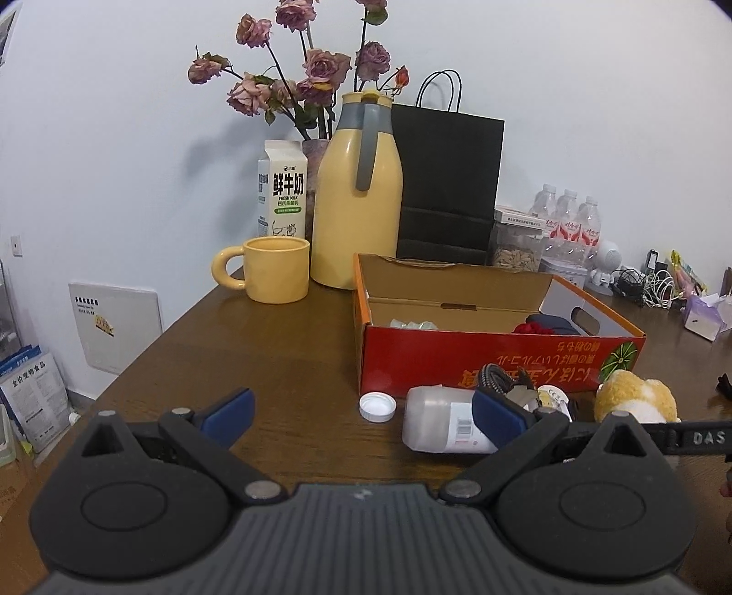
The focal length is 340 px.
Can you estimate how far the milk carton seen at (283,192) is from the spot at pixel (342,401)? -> 16.1 inches.
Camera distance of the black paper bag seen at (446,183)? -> 23.6 inches.
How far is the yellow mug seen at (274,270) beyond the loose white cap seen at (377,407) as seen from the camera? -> 6.9 inches.
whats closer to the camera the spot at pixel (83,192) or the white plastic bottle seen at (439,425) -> The white plastic bottle seen at (439,425).
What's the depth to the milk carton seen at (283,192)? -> 22.0 inches.
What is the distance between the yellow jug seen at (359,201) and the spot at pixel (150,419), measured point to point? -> 15.1 inches.
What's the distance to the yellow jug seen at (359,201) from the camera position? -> 18.7 inches.
